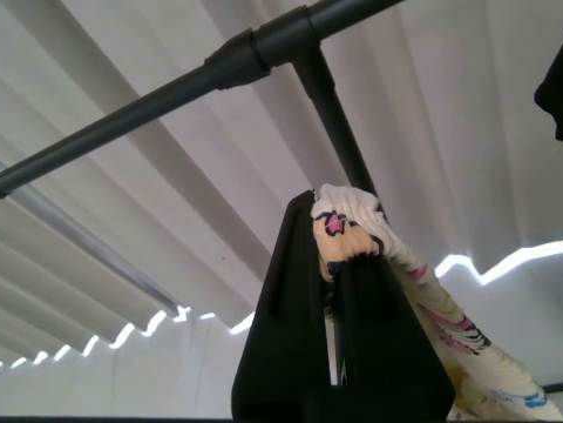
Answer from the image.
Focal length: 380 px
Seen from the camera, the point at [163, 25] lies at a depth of 0.73 m.
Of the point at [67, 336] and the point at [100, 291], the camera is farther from the point at [67, 336].
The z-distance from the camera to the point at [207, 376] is 1.39 m.
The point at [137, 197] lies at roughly 1.04 m from the camera.
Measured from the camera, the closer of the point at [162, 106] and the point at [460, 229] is the point at [162, 106].
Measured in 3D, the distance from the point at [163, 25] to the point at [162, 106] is 0.49 m.
